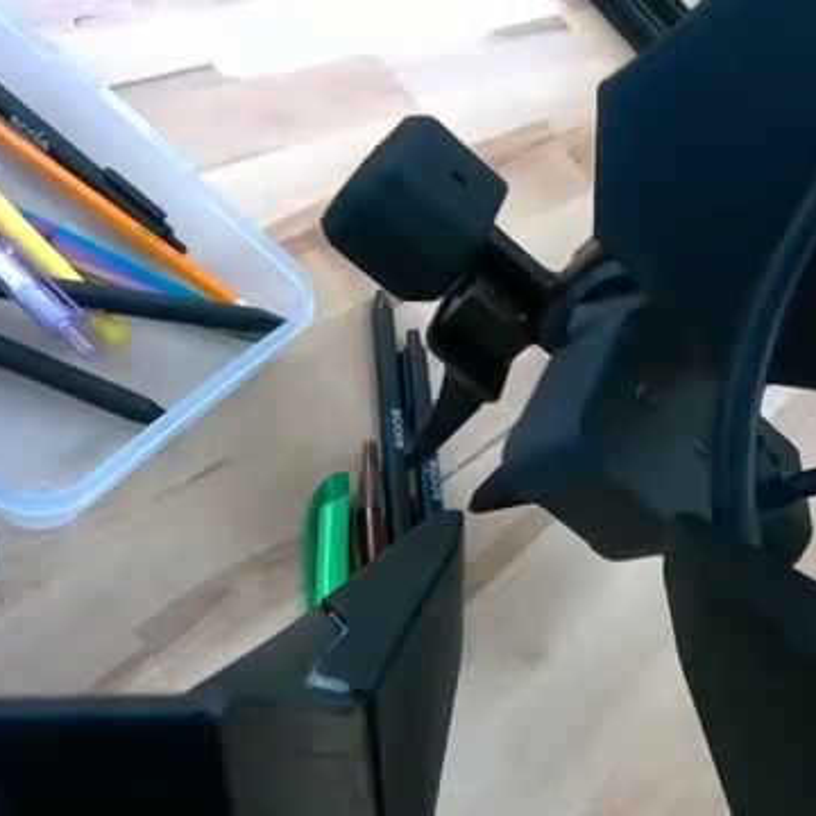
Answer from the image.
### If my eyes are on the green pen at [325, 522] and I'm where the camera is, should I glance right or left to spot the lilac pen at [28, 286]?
Left

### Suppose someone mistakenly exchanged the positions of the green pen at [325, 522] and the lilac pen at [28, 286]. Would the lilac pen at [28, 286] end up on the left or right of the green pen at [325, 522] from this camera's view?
Right

